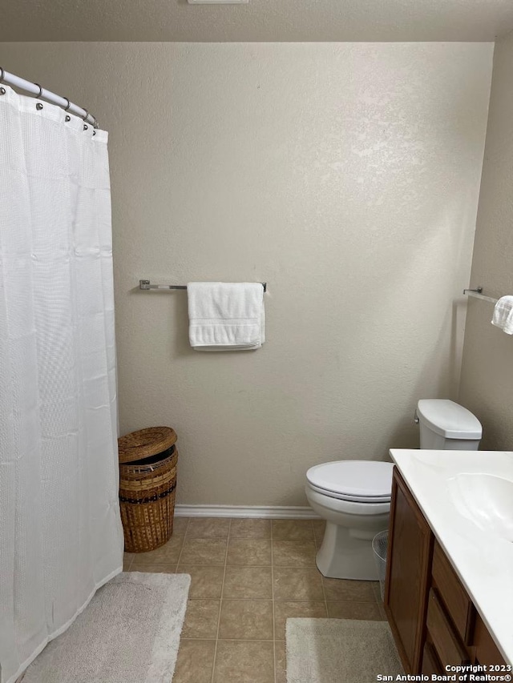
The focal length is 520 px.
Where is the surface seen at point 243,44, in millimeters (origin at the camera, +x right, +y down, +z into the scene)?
(-59, -1320, 2299)

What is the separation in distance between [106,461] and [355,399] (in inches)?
49.0

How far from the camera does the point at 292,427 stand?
105 inches

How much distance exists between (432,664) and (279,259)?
1.72 m

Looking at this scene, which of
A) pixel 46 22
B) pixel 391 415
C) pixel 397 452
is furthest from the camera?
pixel 391 415

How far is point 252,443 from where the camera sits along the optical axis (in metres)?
2.68

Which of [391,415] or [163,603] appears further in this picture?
[391,415]

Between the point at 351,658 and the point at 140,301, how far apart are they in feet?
5.73

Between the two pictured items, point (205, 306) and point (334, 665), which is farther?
point (205, 306)

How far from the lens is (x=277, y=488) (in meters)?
2.73

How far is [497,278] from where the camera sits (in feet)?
7.23

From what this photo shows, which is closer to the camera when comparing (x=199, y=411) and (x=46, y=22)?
(x=46, y=22)

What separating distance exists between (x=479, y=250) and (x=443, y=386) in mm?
684

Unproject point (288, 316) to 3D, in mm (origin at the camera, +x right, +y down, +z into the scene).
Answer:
(159, -122, 2539)

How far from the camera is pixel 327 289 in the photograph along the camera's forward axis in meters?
2.51

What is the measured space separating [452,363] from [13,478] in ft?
6.57

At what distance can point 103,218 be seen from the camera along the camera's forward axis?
200cm

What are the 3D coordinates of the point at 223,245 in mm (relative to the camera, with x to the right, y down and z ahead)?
(-159, -460, 2475)

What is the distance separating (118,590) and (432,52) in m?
2.69

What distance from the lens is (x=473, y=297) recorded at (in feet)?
7.98

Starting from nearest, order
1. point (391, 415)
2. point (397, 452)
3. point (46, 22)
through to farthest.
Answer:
1. point (397, 452)
2. point (46, 22)
3. point (391, 415)

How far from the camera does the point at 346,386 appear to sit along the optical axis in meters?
2.60

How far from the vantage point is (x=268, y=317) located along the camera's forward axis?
2537 mm
